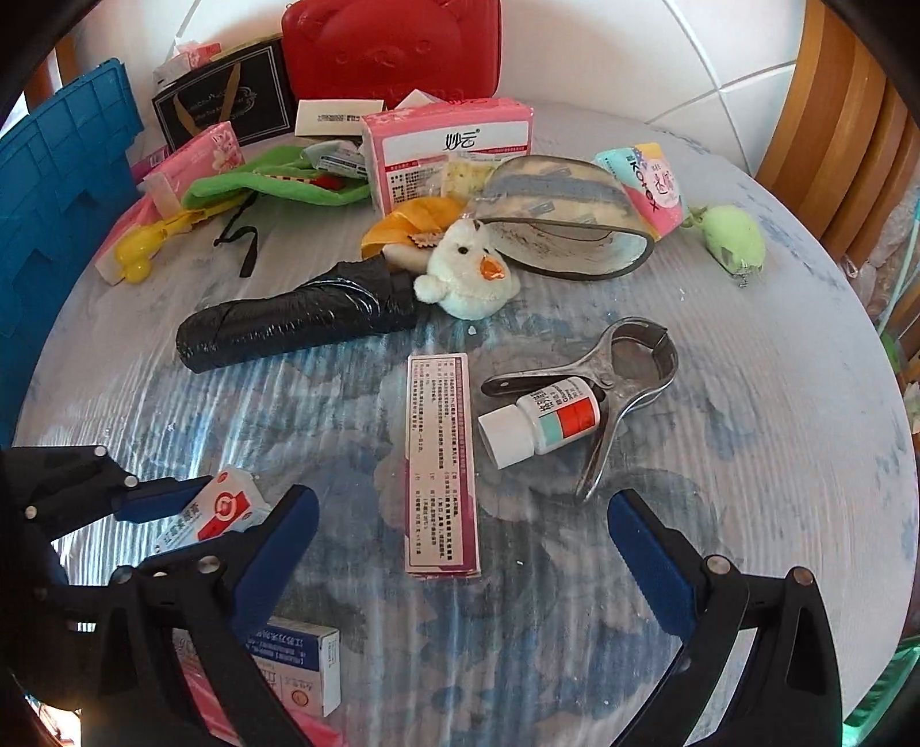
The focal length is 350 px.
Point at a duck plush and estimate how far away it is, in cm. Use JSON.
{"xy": [467, 278], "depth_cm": 17.1}
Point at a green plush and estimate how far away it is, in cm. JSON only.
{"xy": [733, 234], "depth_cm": 21.1}
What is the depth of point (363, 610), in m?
0.13
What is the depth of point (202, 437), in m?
0.16
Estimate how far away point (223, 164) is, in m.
0.28
